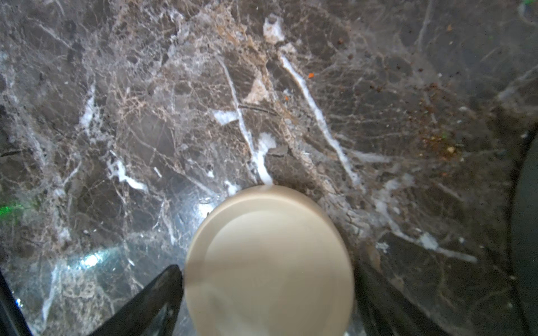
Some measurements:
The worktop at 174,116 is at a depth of 4.6 inches.
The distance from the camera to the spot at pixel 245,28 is 4.5 inches.
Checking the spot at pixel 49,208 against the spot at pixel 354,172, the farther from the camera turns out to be the spot at pixel 49,208.
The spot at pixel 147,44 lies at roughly 4.8 inches from the camera.
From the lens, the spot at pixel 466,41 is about 4.0 inches away.
